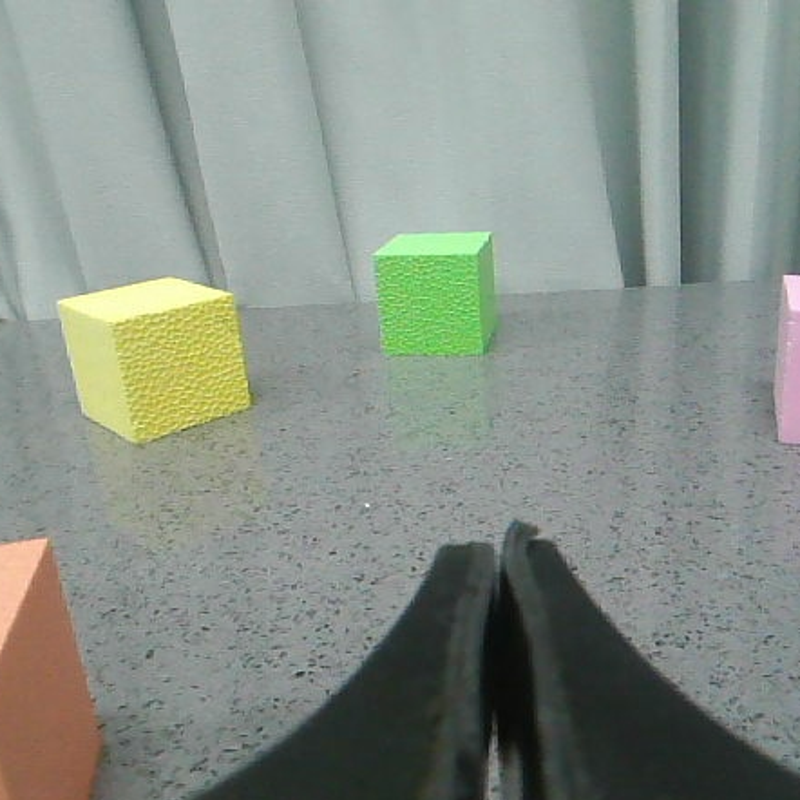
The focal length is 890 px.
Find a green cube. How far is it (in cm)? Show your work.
Position in the image: (435, 276)
Edge pixels: (378, 296), (494, 291)
Size in pixels = √((494 - 378)² + (296 - 291)²) = 116 px
True size ≈ 6.9 cm
Distance = focal length × true size / size in pixels = 890 × 6.9 / 116 = 52.9 cm
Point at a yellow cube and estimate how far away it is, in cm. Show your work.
Position in the image: (154, 344)
Edge pixels: (74, 376), (238, 342)
Size in pixels = √((238 - 74)² + (376 - 342)²) = 167 px
True size ≈ 8.3 cm
Distance = focal length × true size / size in pixels = 890 × 8.3 / 167 = 44.2 cm
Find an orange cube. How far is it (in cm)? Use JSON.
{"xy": [6, 714], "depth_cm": 16.7}
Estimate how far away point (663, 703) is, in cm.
7.7
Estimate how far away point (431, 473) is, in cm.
37.0
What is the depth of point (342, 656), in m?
0.26
